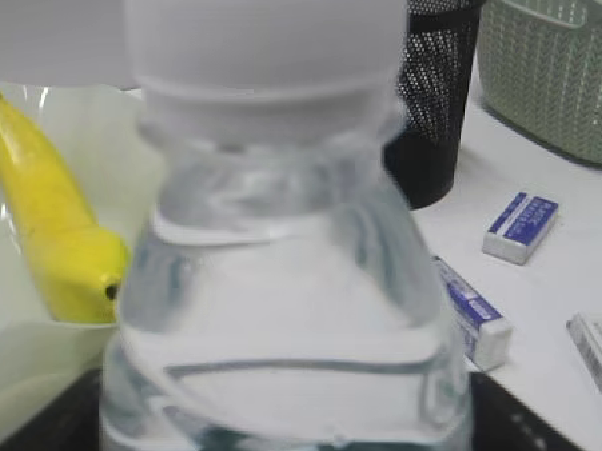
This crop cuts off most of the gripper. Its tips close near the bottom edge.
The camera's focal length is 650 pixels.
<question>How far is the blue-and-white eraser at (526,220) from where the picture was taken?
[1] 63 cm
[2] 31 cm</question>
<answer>2</answer>
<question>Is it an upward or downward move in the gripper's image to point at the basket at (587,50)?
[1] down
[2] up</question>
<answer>2</answer>
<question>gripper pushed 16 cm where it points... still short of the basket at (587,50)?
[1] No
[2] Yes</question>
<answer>2</answer>
